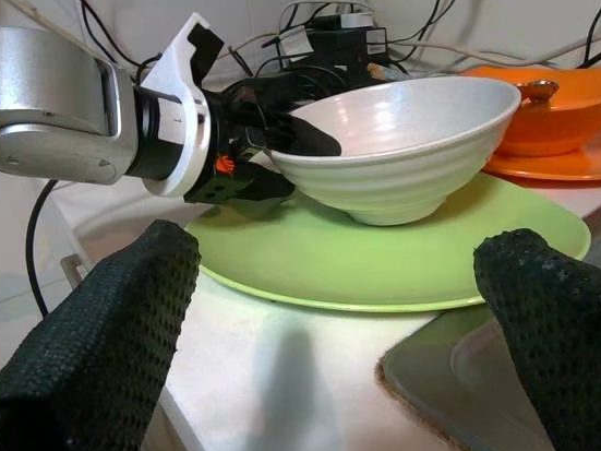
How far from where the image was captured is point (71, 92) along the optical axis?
0.186 metres

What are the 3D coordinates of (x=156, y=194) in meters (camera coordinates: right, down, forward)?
(-0.080, -0.017, 0.246)

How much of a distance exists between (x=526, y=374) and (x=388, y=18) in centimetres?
72.5

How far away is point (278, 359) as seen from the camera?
0.627ft

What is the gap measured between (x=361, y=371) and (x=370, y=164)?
0.320 feet

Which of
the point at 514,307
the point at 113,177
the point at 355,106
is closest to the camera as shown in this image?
the point at 514,307

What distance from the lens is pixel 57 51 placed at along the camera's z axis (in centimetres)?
18.7

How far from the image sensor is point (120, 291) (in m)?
0.070

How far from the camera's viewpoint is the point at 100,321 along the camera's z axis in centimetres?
6.4

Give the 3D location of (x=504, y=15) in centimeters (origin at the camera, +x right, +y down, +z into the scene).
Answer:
(26.1, -26.8, 53.9)

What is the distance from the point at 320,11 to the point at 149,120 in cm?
60.8

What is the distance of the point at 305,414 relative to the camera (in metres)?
0.164

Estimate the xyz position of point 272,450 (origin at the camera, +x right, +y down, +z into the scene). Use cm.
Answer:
(-1.0, 7.8, 15.4)

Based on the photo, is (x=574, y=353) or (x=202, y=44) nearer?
(x=574, y=353)

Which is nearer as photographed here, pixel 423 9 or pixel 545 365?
pixel 545 365

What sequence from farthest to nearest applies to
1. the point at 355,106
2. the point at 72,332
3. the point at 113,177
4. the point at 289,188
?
the point at 355,106, the point at 289,188, the point at 113,177, the point at 72,332

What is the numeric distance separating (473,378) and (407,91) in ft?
0.720

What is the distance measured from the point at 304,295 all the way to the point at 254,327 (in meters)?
0.028

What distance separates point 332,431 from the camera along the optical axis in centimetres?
15.6

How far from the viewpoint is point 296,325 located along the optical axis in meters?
0.208

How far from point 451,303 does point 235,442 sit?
0.104 m

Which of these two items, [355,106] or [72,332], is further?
[355,106]

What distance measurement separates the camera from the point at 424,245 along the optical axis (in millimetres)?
255
